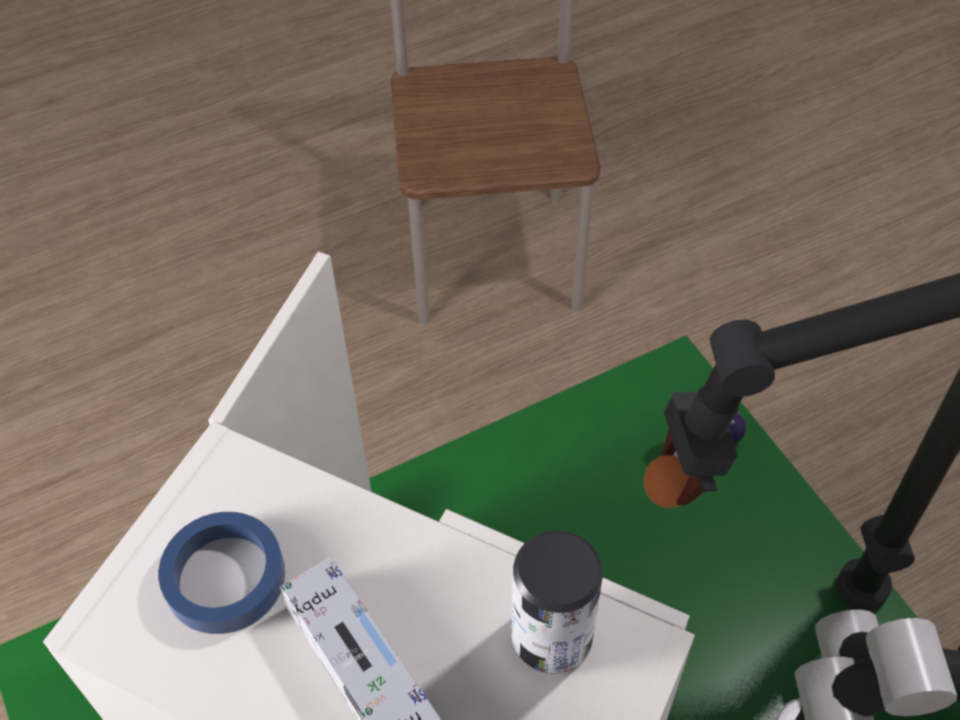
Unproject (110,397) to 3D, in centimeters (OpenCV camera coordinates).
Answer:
(-87.0, 8.8, 270.6)

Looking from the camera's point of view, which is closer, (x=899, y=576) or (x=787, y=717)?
(x=787, y=717)

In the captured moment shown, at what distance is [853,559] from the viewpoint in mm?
1716

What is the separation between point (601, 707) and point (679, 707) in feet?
2.533

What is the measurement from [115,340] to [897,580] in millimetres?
1879

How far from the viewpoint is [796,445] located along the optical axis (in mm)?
2601

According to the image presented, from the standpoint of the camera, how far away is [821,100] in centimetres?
330.4

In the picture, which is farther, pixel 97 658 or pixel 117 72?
pixel 117 72

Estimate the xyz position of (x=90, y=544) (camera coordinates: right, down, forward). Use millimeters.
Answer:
(-838, 397, 2473)

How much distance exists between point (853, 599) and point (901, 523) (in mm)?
211

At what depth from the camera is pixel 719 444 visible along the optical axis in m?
1.312

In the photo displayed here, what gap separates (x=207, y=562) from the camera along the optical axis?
980mm

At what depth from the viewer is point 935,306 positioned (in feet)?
3.802

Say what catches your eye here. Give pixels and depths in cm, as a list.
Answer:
- can [555,600]: 82.3 cm

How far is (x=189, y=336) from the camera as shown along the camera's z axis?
110.77 inches

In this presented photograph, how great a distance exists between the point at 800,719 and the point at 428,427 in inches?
50.99

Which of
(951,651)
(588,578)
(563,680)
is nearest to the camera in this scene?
(588,578)

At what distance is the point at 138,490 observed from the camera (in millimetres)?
2553
